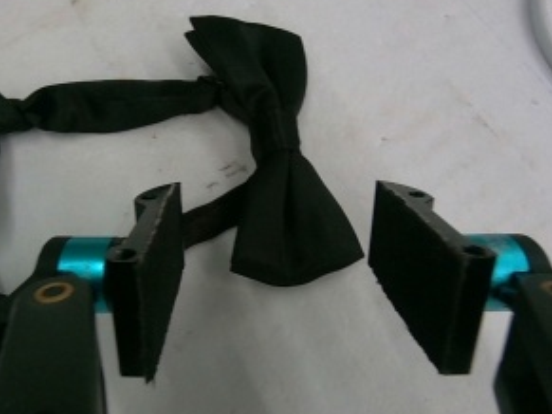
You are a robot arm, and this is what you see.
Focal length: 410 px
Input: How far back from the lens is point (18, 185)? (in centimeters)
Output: 12.7 cm from the camera.
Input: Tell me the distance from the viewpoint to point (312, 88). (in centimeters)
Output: Estimated at 16.2 cm.
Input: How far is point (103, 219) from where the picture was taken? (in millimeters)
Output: It's about 128 mm away.
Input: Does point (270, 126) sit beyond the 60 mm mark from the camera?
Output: yes
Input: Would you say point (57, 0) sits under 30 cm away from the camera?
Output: yes
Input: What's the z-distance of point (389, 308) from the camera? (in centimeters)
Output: Point (389, 308) sits about 13.4 cm away.
